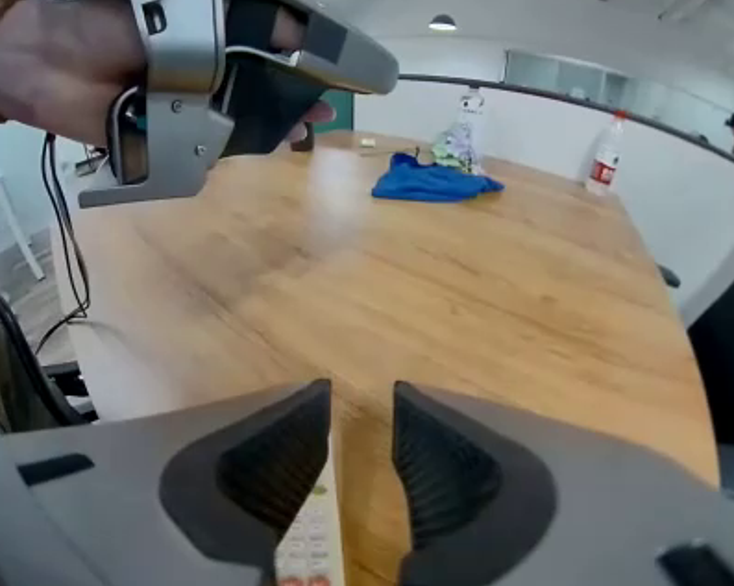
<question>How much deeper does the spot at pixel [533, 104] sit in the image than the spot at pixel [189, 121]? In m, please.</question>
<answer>roughly 0.511 metres</answer>
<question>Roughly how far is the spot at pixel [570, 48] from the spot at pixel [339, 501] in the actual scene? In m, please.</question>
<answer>roughly 6.110 metres</answer>
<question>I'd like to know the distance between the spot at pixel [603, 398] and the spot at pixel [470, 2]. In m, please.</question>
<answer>roughly 6.250 metres</answer>
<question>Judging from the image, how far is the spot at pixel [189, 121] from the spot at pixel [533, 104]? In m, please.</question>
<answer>roughly 0.869 metres</answer>
